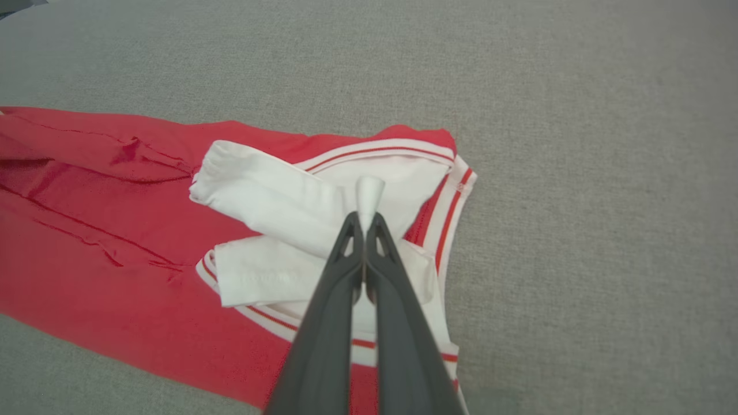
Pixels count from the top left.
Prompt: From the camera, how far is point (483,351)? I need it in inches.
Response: 6.0in.

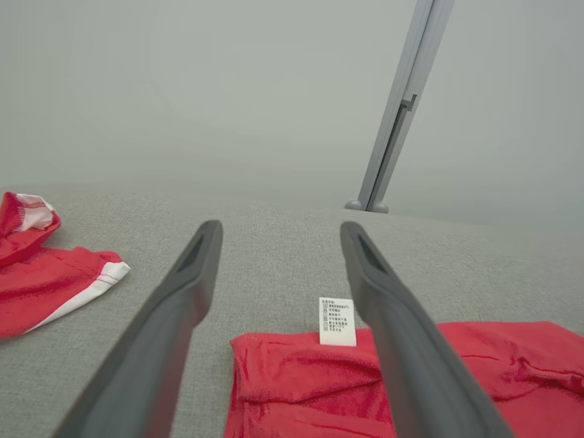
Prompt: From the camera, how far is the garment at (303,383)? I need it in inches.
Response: 7.7in.

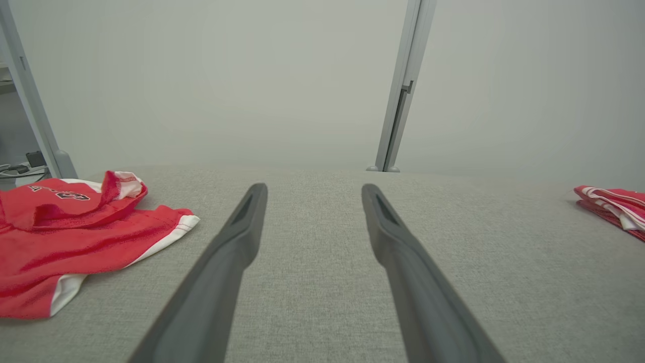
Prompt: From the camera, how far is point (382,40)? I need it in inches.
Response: 23.9in.

